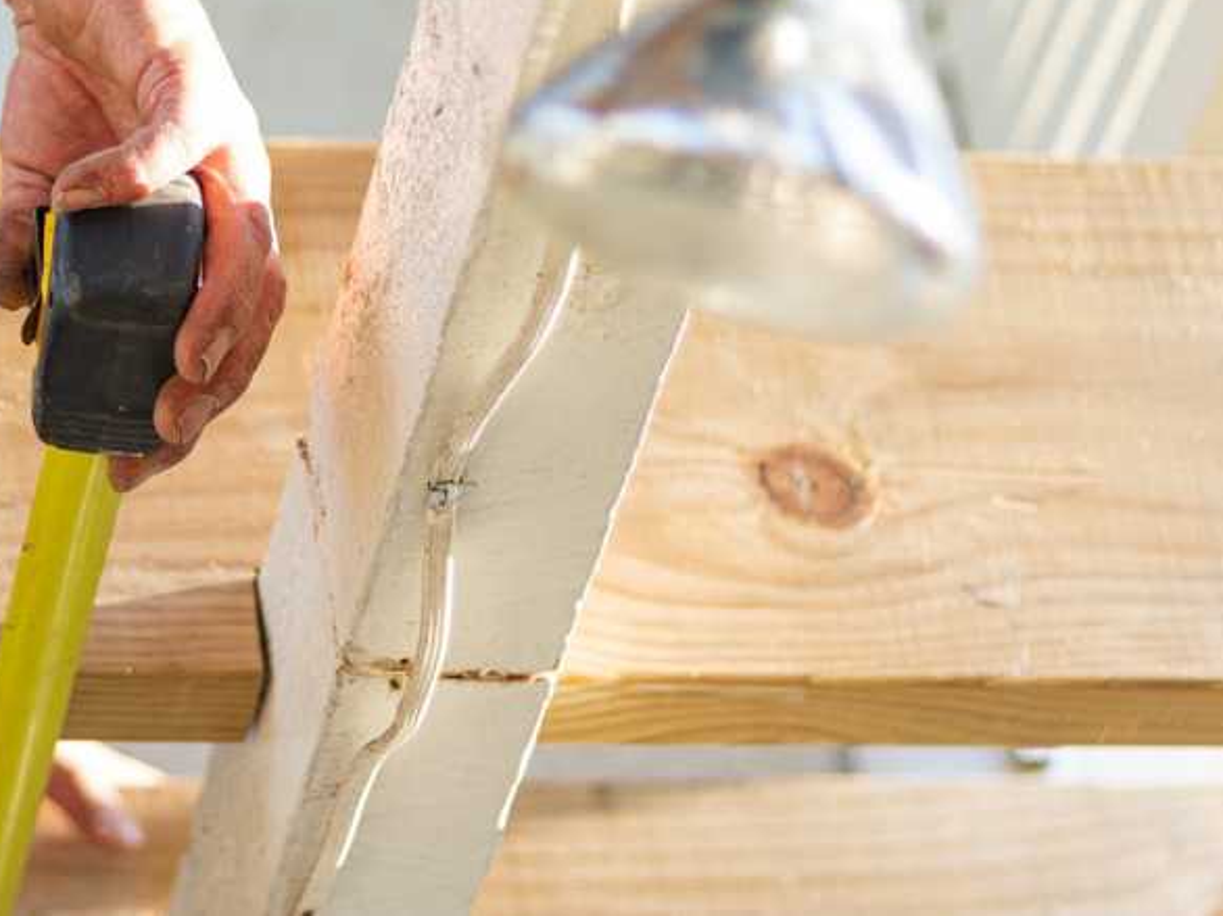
The longest measurement of the tape measure seen at (111, 318) is around 8 centimetres.
To grasp the tape measure seen at (111, 318), the gripper must open about 4 centimetres.
